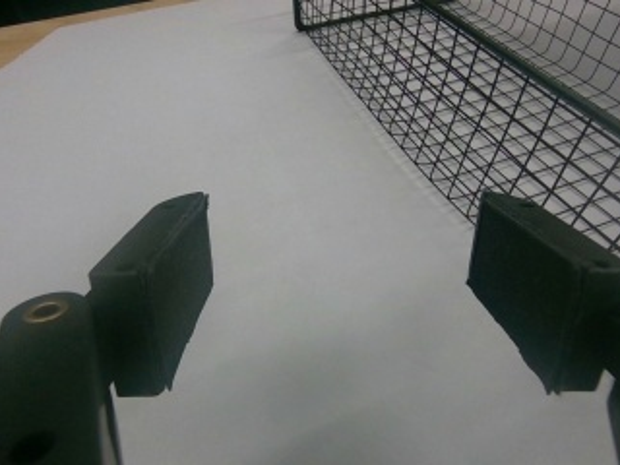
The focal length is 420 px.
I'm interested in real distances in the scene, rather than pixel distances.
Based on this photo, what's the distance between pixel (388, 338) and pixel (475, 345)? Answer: Around 3.2cm, point to point.
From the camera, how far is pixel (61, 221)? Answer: I'd say 20.3cm.
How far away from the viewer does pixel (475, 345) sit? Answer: The depth is 15.6cm.
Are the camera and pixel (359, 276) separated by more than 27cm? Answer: no
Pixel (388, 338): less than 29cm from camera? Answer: yes
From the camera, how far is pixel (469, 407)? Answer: It's about 14.1cm away.
